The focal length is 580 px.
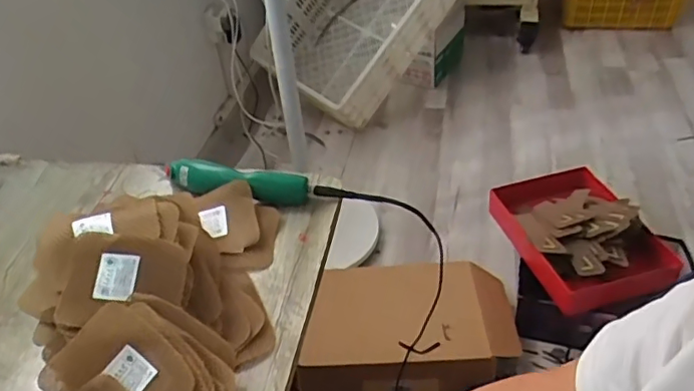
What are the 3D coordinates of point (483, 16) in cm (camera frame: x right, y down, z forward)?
(55.1, -72.1, 234.6)

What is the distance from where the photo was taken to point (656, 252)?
1150mm

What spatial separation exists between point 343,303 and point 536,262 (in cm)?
41.5

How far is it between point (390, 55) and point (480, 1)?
60.1 cm

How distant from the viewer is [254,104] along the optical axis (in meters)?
1.946

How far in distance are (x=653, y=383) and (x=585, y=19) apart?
2412mm

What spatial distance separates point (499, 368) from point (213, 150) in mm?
1178

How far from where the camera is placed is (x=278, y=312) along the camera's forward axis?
642 millimetres

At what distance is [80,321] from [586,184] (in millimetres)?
1092

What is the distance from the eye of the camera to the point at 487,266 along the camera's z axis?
1496mm

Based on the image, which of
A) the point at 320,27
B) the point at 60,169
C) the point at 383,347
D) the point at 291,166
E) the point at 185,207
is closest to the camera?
the point at 185,207

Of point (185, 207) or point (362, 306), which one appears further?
point (362, 306)

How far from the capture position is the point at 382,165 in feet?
5.558

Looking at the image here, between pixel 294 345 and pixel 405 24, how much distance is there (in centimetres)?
138.5

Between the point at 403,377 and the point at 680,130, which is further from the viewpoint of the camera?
the point at 680,130

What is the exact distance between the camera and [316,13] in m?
2.084

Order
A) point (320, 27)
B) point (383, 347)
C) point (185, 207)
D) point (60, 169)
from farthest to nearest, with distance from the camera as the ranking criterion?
1. point (320, 27)
2. point (383, 347)
3. point (60, 169)
4. point (185, 207)

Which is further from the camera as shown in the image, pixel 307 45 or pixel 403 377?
pixel 307 45

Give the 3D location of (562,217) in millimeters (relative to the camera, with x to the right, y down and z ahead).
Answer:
(437, 44, 1184)

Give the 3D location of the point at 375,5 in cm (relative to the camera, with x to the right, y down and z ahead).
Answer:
(9.9, -66.1, 202.7)

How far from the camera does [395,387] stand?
3.613ft

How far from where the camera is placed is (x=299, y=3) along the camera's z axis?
2071mm

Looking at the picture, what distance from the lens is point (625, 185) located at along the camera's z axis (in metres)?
1.624
